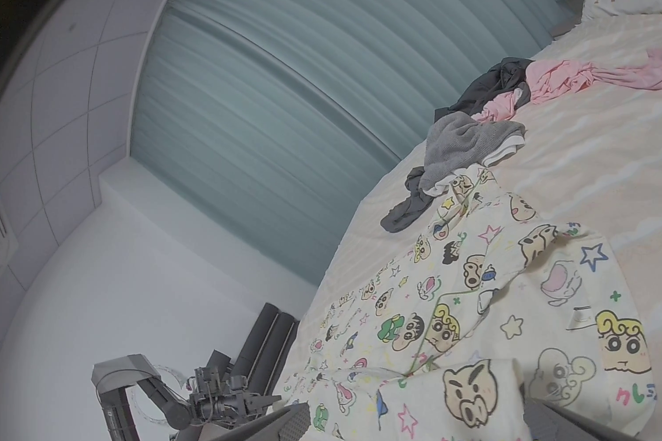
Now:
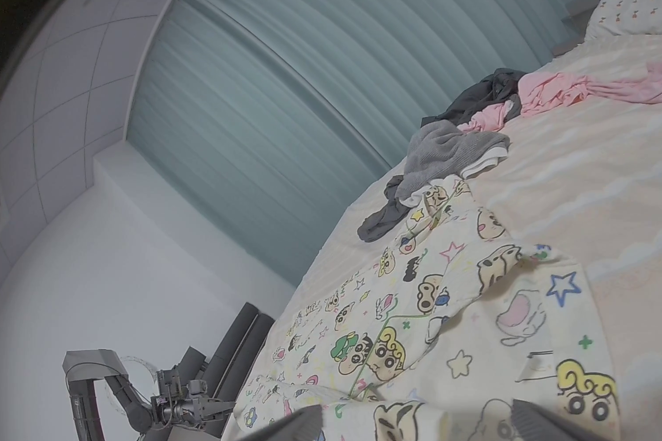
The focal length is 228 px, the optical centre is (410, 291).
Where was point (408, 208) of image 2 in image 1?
[432, 198]
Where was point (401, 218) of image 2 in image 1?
[426, 207]
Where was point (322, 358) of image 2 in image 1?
[368, 342]
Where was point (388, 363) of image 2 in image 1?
[445, 336]
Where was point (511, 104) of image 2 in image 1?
[520, 92]
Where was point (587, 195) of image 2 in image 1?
[604, 178]
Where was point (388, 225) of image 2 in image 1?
[414, 215]
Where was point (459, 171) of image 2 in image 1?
[481, 160]
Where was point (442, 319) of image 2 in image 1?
[493, 292]
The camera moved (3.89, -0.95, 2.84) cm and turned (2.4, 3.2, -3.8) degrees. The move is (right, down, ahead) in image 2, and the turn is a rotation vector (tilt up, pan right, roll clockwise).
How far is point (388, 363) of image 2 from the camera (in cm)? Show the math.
Same point in image 1: (445, 336)
Lens distortion: small
With the camera's turn undone = (445, 336) rotated by (-2.4, -3.2, 3.8) degrees = (429, 347)
Parallax in x = 429 - 388 = 41 px
Pixels from centre = 429 - 410 = 19 px
Depth = (focal length · move right - pixels from centre · move ahead) / parallax = (228 · 3.89 - 19 · 2.84) / 41 = (886.92 - 53.96) / 41 = 832.96 / 41 = 20.3 cm
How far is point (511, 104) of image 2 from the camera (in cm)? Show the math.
Same point in image 1: (520, 92)
Lens distortion: too large to triangulate
Depth ≈ 42.2 cm
